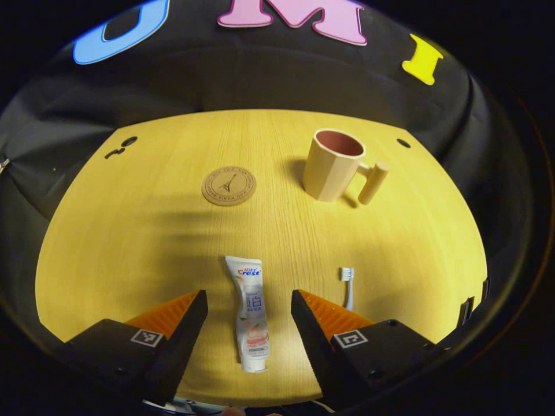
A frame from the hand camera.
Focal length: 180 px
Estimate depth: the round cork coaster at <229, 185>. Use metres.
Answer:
About 0.307m from the camera.
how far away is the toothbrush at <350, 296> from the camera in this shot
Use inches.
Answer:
About 7.6in from the camera.
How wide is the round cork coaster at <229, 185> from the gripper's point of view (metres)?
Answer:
0.092m
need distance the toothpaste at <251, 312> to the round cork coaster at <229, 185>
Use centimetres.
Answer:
I'd say 22.3cm.
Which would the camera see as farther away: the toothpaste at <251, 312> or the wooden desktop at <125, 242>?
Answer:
the wooden desktop
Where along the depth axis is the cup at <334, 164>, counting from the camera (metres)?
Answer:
It's roughly 0.224m from the lens.
